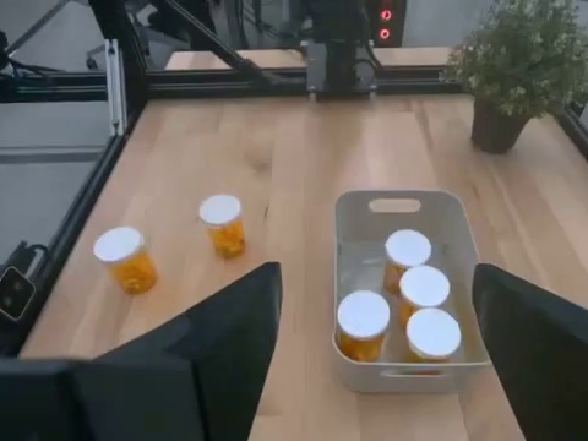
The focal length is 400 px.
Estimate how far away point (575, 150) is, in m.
0.616
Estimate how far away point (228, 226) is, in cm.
42.7
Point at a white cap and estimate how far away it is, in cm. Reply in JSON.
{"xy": [363, 308], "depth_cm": 34.3}
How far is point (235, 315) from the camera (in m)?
0.075
